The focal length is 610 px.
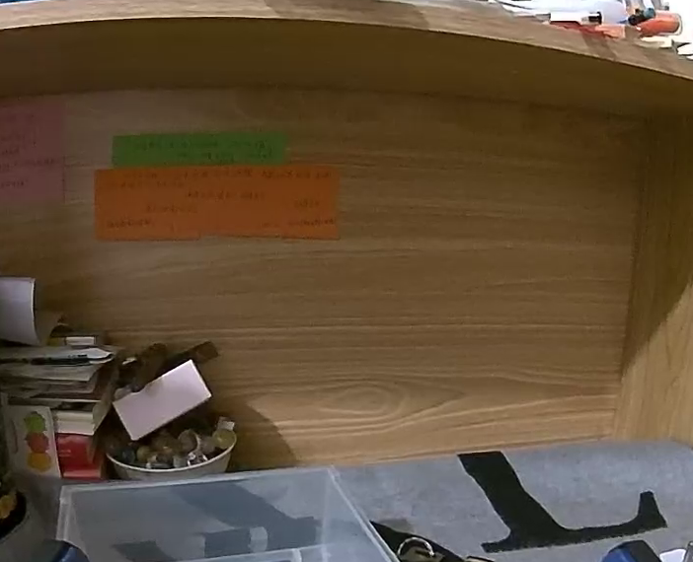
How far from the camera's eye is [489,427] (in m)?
0.584

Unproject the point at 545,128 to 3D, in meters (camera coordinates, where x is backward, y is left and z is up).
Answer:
(-0.550, -0.189, 0.151)

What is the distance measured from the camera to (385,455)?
56.2 cm

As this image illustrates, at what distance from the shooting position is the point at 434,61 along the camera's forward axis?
0.381 meters

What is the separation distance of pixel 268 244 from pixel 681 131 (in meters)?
0.401

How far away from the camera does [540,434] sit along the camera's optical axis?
59.7 centimetres

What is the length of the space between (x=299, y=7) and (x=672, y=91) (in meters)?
0.277

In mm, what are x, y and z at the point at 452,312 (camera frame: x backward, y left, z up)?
(-559, -99, -28)

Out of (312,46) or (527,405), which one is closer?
(312,46)

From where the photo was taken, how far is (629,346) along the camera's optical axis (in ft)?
1.936

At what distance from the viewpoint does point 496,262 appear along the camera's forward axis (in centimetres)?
56.2

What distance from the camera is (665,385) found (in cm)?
53.0

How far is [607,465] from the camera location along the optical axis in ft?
1.595

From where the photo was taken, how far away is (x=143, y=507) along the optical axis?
30.9cm

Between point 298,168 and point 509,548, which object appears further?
point 298,168

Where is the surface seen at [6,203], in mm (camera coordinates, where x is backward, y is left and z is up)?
(-457, 287, 75)

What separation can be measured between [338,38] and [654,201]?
0.385m

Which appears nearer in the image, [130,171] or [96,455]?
[96,455]

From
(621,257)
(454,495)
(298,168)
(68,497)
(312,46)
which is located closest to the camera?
(68,497)

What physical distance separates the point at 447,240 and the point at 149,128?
0.279m

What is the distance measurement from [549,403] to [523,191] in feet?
0.719

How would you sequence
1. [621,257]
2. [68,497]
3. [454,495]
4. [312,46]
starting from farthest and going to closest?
[621,257] > [454,495] > [312,46] > [68,497]

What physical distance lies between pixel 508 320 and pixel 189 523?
36.9 cm
